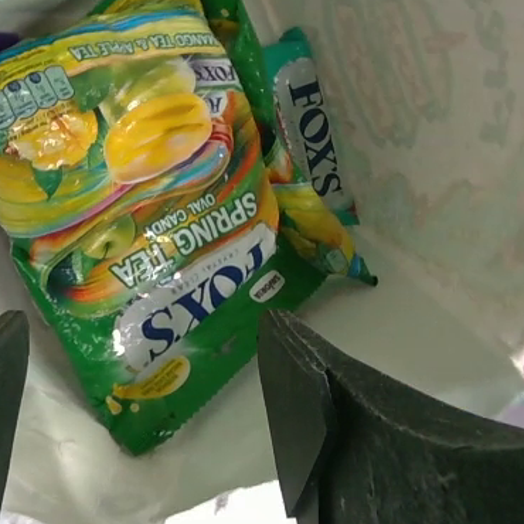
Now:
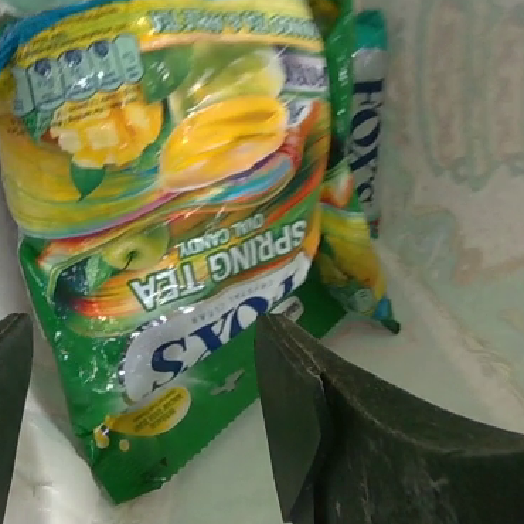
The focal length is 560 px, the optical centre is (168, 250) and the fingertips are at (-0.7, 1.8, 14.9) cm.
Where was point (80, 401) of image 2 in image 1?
[88, 374]
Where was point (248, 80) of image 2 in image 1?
[164, 83]
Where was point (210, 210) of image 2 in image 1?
[165, 196]
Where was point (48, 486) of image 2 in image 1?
[71, 443]
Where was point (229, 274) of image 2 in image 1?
[194, 247]
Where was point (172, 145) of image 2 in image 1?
[111, 142]
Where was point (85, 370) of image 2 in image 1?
[86, 345]
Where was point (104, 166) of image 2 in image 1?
[59, 167]
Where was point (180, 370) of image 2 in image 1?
[173, 338]
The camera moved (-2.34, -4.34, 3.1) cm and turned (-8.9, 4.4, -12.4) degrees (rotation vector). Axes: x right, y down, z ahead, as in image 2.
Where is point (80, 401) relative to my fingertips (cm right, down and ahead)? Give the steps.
Same point in image 1: (88, 374)
Lens distortion: small
With the camera's turn undone = (88, 374) rotated by (8.9, -4.4, 12.4) degrees = (30, 262)
Shift in y = 262 − 401 = -139 px
Pixels from centre = 262 − 250 = 12 px
Depth = (focal length × move down − pixels from centre × move ahead) ÷ shift = (560 × (-4.34) − 12 × 3.1) ÷ (-139) = (-2430.4 − 37.2) ÷ (-139) = -2467.6 ÷ (-139) = 17.8 cm
Right of the camera = (x − centre x) × depth ÷ focal length = (80 − 168) × 17.8 ÷ 560 = -2.8 cm
Down from the camera = (y − centre y) × depth ÷ focal length = (401 − 250) × 17.8 ÷ 560 = 4.8 cm
From the fingertips = (right, down, depth) − fingertips = (-2.8, 4.8, 17.8) − (-0.7, 1.8, 14.9) = (-2.1, 3.0, 2.9) cm
Would the fingertips close on that exact spot? no
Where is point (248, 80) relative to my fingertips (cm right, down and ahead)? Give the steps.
Same point in image 1: (164, 83)
Lens distortion: small
With the camera's turn undone = (164, 83) rotated by (8.9, -4.4, 12.4) degrees = (168, -18)
Shift in y = -18 − 80 = -98 px
Pixels from centre = -18 − 250 = -268 px
Depth = (focal length × move down − pixels from centre × move ahead) ÷ shift = (560 × (-4.34) − (-268) × 3.1) ÷ (-98) = (-2430.4 − (-830.8)) ÷ (-98) = -1599.6 ÷ (-98) = 16.3 cm
Right of the camera = (x − centre x) × depth ÷ focal length = (248 − 168) × 16.3 ÷ 560 = 2.3 cm
Down from the camera = (y − centre y) × depth ÷ focal length = (80 − 250) × 16.3 ÷ 560 = -4.9 cm
From the fingertips = (right, down, depth) − fingertips = (2.3, -4.9, 16.3) − (-0.7, 1.8, 14.9) = (3.0, -6.7, 1.4) cm
Would the fingertips close on that exact spot? no
